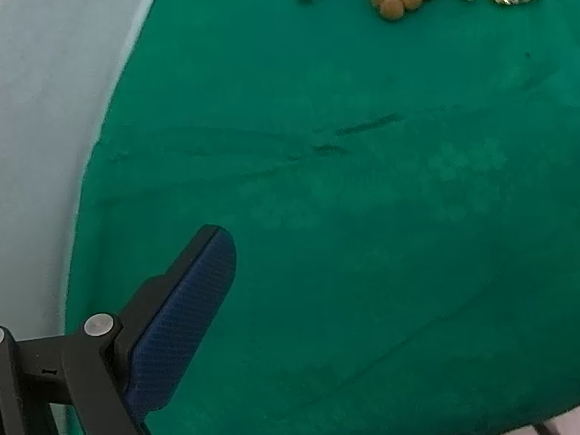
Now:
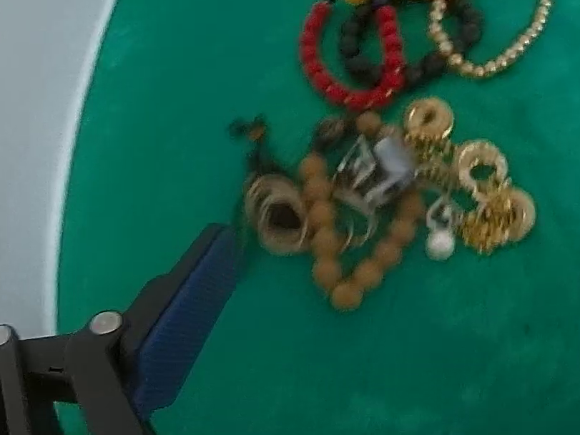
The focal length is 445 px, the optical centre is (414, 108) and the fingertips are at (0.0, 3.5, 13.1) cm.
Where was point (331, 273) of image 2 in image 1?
out of view
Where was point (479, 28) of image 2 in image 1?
out of view
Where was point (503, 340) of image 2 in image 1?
[509, 59]
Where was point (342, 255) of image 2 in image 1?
out of view
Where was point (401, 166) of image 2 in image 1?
out of view
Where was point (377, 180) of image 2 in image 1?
out of view
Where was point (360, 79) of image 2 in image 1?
out of view
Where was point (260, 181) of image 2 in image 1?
out of view
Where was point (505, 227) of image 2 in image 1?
out of view
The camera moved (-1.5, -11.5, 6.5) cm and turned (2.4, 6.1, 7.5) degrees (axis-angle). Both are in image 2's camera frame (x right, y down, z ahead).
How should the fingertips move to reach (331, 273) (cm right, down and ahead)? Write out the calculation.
Same point in image 1: out of view, so can't triangulate
Estimated depth: about 16.4 cm
Right of the camera: about -3.2 cm
Down from the camera: about 6.5 cm
From the fingertips = (right, down, depth) - fingertips = (-3.2, 6.5, 16.4) - (0.0, 3.5, 13.1) = (-3.2, 3.0, 3.3) cm
Is that point where the fingertips would close? no
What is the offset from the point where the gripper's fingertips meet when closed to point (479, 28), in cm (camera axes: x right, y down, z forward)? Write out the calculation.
Same point in image 1: out of view, so can't triangulate
Estimated depth: about 23.6 cm
Right of the camera = (x - centre x) * depth / focal length = (479 - 414) * 23.6 / 445 = 3.4 cm
Down from the camera = (y - centre y) * depth / focal length = (28 - 108) * 23.6 / 445 = -4.2 cm
From the fingertips = (right, down, depth) - fingertips = (3.4, -4.2, 23.6) - (0.0, 3.5, 13.1) = (3.4, -7.7, 10.5) cm
Is that point where the fingertips would close? no
